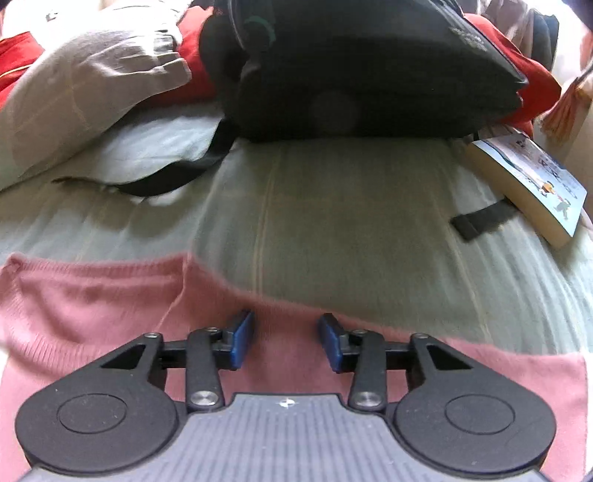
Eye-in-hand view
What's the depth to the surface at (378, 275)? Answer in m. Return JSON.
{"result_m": 0.178}
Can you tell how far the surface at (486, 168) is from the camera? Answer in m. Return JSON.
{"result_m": 0.276}
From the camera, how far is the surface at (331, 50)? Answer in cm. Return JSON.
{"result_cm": 15.5}
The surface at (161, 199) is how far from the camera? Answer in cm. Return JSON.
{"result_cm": 22.4}
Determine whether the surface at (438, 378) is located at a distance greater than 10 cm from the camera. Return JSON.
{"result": false}
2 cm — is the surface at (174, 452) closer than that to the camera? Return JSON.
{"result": false}
